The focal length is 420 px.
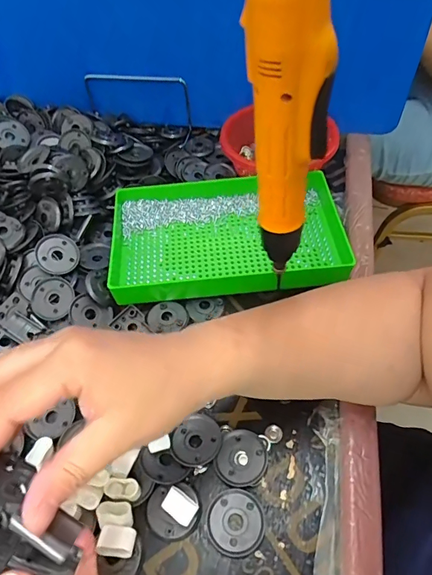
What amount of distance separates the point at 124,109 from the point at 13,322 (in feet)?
1.20

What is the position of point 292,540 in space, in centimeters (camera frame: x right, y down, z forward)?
(5.7, 18.7, 30.8)

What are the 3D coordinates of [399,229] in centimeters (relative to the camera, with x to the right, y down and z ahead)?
(44.1, -13.8, 100.1)

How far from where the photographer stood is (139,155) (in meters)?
0.52

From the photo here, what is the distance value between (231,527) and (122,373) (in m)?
0.17

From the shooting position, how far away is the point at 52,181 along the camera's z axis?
0.45 m

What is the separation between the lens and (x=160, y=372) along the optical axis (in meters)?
0.23

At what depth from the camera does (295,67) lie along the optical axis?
206 millimetres

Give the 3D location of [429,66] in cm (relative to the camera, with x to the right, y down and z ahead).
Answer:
(38.9, -40.2, 75.8)

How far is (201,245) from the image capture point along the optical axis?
1.537ft

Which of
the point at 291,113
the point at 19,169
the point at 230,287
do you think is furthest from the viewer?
the point at 19,169

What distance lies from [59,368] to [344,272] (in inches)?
11.70

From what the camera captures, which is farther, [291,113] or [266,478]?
[266,478]

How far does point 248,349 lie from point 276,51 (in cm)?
16.9

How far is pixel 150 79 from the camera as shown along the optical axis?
0.55 meters

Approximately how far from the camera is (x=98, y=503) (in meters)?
0.31

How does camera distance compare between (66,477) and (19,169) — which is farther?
(19,169)

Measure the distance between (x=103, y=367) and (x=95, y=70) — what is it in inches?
19.81

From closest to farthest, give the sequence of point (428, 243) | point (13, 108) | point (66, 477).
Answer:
point (66, 477) → point (13, 108) → point (428, 243)

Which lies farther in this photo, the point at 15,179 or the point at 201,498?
the point at 15,179

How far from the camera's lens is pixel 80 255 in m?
0.46

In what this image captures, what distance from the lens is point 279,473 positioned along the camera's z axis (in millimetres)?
336

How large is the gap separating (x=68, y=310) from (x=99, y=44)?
35.3 cm
